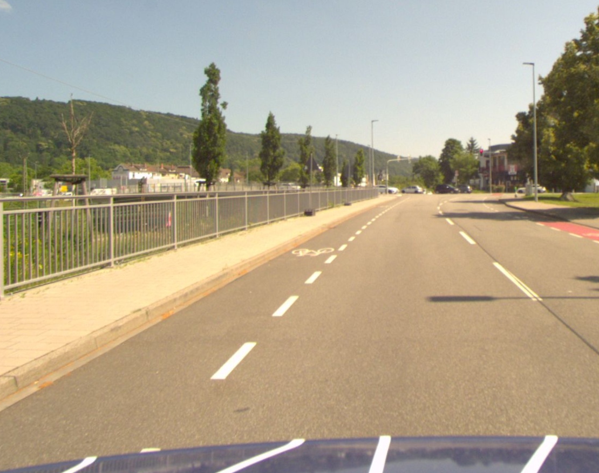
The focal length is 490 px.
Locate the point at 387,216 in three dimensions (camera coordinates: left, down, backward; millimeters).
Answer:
(-4678, -1068, -25253)

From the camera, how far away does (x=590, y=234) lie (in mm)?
14187

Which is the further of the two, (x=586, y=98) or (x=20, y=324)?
(x=586, y=98)

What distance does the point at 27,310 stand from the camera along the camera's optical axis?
23.7ft

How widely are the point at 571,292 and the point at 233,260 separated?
22.4 feet

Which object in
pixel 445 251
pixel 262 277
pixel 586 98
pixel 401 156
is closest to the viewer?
pixel 262 277

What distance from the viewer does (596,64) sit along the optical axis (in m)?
20.1

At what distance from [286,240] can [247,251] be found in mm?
2332

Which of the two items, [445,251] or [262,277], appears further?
[445,251]

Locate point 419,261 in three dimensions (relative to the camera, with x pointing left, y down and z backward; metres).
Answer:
(-2.62, 0.54, -10.37)

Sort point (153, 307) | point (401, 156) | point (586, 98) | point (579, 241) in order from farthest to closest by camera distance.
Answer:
point (401, 156) > point (586, 98) > point (579, 241) > point (153, 307)

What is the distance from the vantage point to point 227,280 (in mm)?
9080

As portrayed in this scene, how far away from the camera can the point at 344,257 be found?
37.8ft

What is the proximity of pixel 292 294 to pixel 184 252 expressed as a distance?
16.9 feet

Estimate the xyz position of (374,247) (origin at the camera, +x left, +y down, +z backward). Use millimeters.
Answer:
(-2073, 289, -13015)

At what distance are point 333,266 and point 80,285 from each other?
450 centimetres

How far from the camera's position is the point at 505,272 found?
867cm

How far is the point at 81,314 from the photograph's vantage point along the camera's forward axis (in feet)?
22.6

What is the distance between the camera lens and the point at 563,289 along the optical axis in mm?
7058

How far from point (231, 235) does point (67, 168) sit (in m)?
5.74

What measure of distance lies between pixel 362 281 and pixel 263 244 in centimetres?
557

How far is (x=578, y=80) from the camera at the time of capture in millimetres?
20242

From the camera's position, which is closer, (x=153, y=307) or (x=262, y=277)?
(x=153, y=307)
